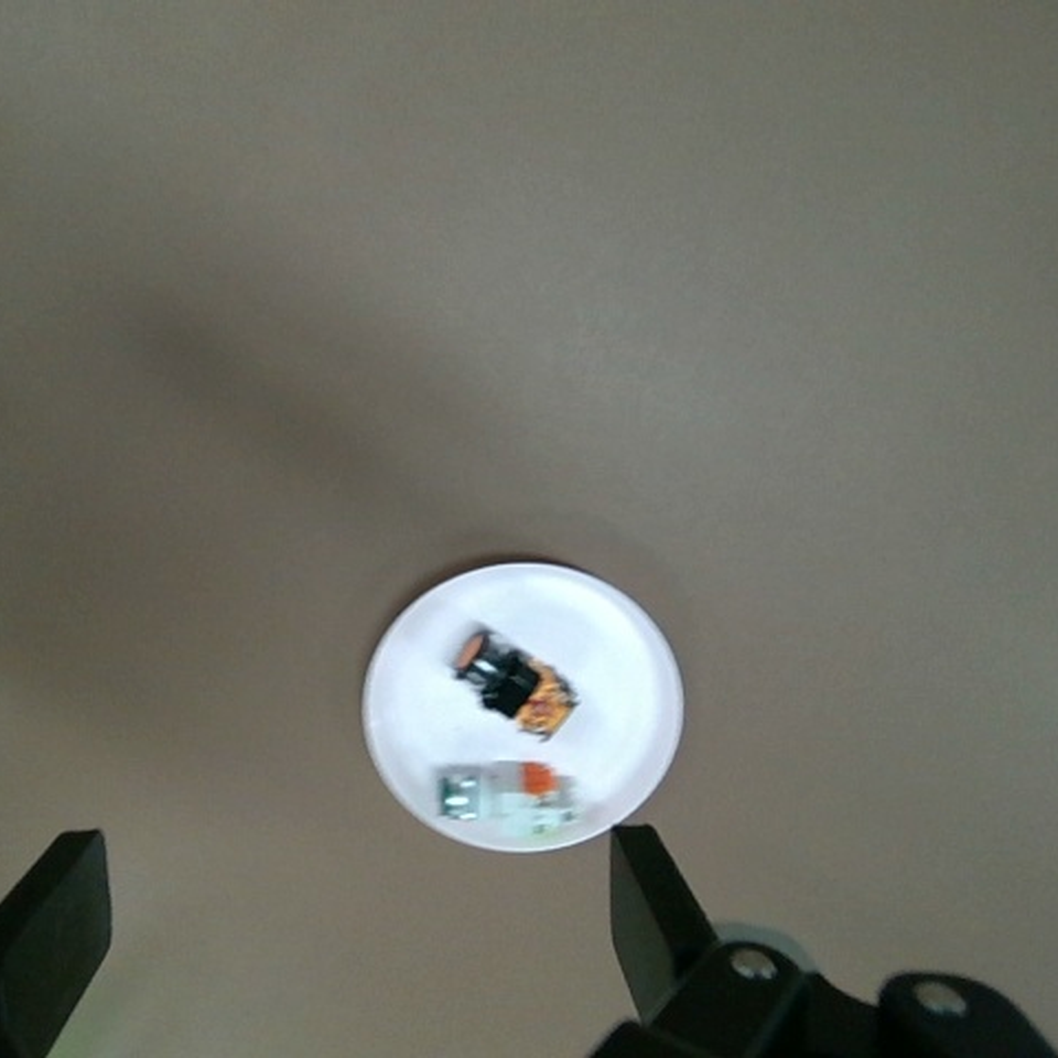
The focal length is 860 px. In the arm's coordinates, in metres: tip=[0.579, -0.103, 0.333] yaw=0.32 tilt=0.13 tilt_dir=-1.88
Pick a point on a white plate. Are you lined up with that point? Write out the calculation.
White plate: pixel (426, 721)
Spot straight below the gripper: (434, 506)
Gap right in the picture ~ -0.005 m
Gap up in the picture ~ -0.132 m
Picture right, in the arm's axes = (cos(yaw), sin(yaw)) = (cos(0.32), sin(0.32)) = (0.949, 0.315)
Picture up, in the arm's axes = (-sin(yaw), cos(yaw)) = (-0.315, 0.949)
Move = gap right * picture right + gap up * picture up = -0.005 * (0.949, 0.315) + (-0.132) * (-0.315, 0.949) = (0.037, -0.127) m
New position = tip + move = (0.579, -0.103) + (0.037, -0.127) = (0.616, -0.230) m
Length of the move = sqrt(0.037**2 + (-0.127)**2) = 0.132 m
Lined up (within 0.02 m)? 0.132 >= 0.02, so no
